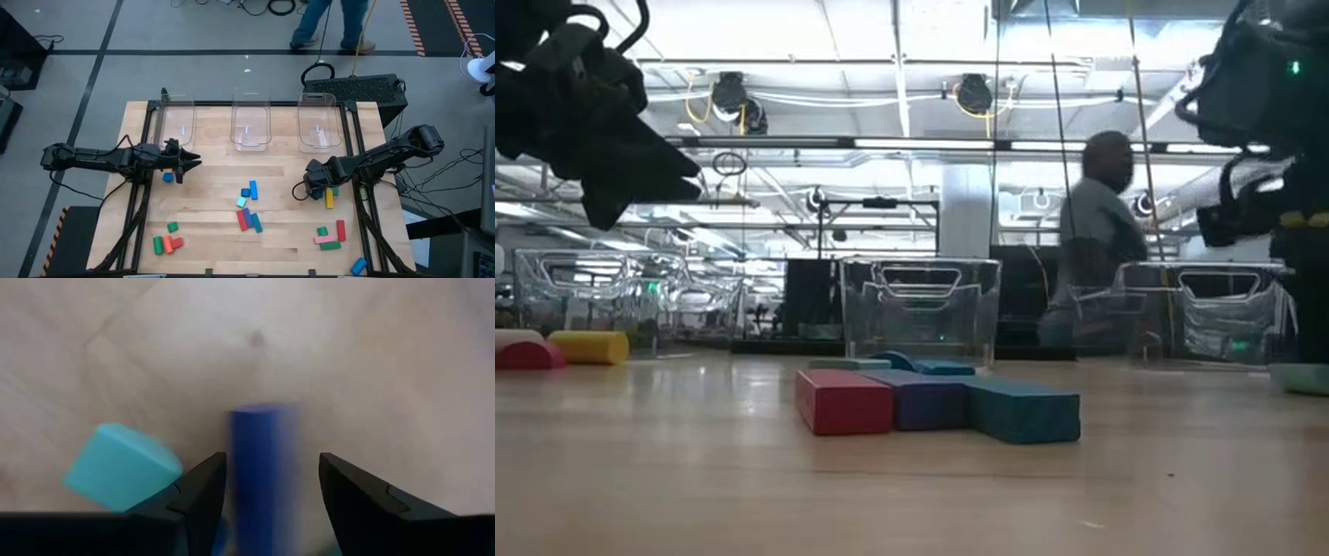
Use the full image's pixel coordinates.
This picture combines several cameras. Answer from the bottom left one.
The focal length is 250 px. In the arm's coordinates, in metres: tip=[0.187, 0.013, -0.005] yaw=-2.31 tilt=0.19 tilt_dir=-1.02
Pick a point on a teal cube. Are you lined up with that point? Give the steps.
Teal cube: at (120, 467)
Going straight down, the gripper lands at: (271, 453)
Gap right in the image ~ -0.062 m
Gap up in the image ~ 0.001 m
Image right, in the arm's axes = (cos(yaw), sin(yaw)) = (cos(-2.31), sin(-2.31)) = (-0.674, -0.739)
Image up, in the arm's axes = (-sin(yaw), cos(yaw)) = (0.739, -0.674)
Move = gap right * image right + gap up * image up = -0.062 * (-0.674, -0.739) + 0.001 * (0.739, -0.674) = (0.043, 0.045) m
Goal = tip + move = (0.187, 0.013) + (0.043, 0.045) = (0.230, 0.058) m
Length of the move = sqrt(0.043**2 + 0.045**2) = 0.062 m
Lined up (within 0.02 m)? 0.062 >= 0.02, so no
